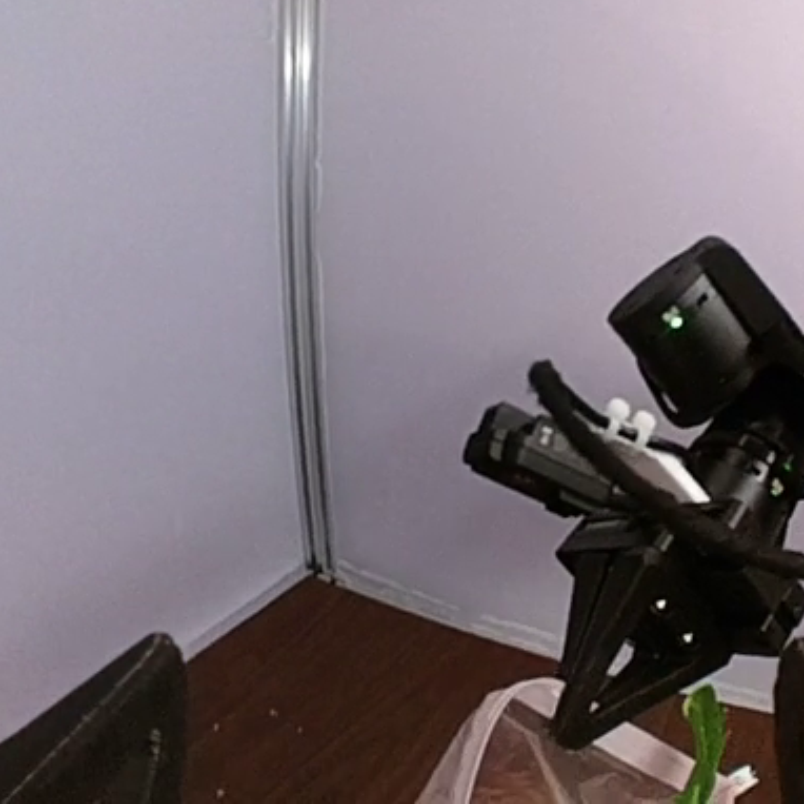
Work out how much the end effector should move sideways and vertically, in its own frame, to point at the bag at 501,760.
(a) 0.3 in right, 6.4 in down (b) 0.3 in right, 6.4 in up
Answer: (a)
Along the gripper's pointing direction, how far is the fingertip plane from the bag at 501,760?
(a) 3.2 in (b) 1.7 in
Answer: (a)
